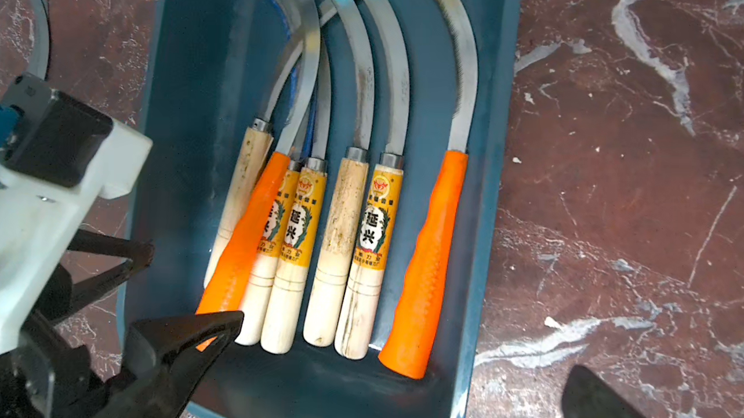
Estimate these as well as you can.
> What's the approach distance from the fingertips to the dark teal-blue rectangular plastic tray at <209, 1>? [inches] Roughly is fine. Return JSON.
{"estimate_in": 11}
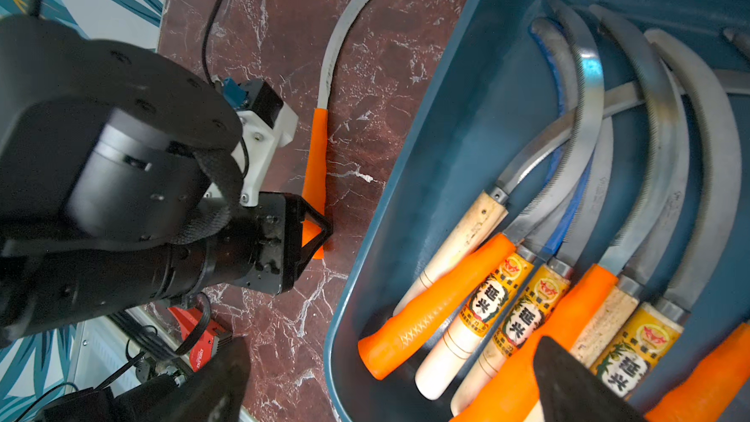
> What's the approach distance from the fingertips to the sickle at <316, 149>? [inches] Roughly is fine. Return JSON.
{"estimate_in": 9}
